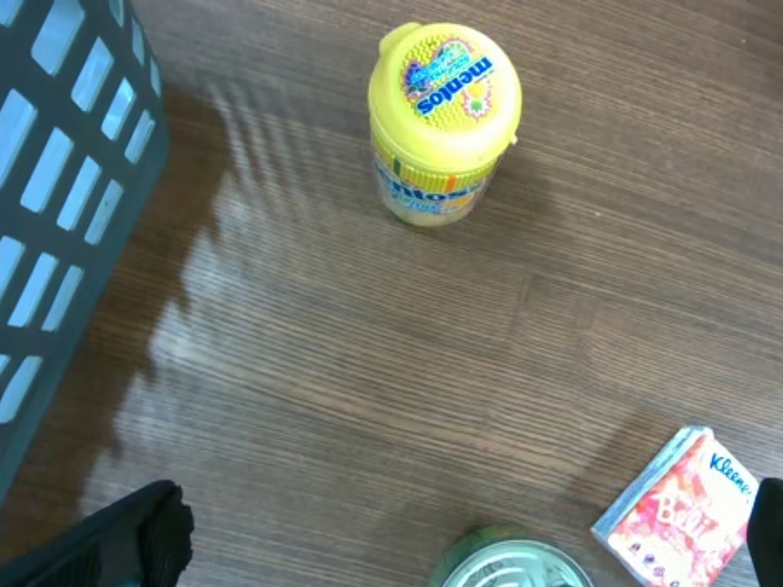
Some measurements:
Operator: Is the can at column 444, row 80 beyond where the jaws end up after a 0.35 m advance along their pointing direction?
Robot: No.
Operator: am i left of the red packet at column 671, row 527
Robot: Yes.
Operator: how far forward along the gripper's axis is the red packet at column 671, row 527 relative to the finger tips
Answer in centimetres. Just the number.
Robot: 11.3
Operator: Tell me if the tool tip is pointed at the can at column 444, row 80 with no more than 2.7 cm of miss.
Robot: No.
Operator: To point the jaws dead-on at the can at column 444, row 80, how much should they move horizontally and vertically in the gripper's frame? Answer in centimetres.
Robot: 0.9 left, 5.9 up
